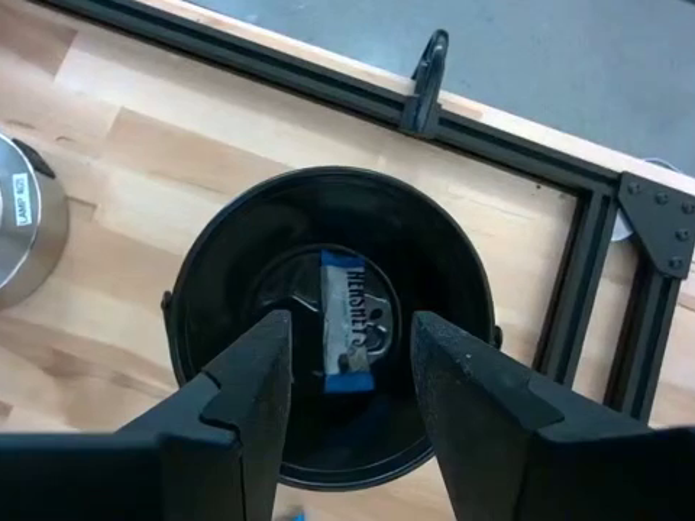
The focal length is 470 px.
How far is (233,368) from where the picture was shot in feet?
0.248

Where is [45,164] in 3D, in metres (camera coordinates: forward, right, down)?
(0.307, -0.206, -0.066)

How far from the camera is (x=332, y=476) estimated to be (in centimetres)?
21.2

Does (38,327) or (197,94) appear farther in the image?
(197,94)

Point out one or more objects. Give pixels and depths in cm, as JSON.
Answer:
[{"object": "black cup", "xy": [336, 326], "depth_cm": 30.5}]

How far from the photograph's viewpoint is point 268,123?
0.343 metres

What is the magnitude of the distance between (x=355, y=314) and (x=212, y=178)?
14.1 centimetres

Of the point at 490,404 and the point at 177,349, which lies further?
the point at 177,349

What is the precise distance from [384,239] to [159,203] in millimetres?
161

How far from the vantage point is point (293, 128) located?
34.4 cm

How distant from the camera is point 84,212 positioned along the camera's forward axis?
0.321m

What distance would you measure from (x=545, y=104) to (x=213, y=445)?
4.713 feet

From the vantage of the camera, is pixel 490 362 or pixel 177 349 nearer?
pixel 490 362

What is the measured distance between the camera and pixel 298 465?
216 mm

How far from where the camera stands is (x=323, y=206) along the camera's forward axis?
10.44 inches

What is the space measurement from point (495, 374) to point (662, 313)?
0.322 metres

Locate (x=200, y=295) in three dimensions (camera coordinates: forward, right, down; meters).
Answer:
(0.227, -0.072, 0.017)

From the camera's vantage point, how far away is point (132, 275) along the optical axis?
0.318 meters
